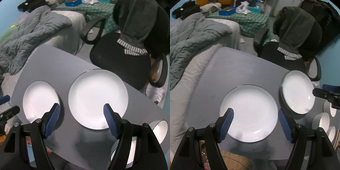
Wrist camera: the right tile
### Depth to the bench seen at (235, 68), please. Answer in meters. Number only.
0.277

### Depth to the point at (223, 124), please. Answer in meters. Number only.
0.074

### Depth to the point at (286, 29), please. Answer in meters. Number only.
0.542

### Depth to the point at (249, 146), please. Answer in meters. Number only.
0.202

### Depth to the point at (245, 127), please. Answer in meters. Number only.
0.213

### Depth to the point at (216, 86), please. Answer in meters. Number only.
0.243

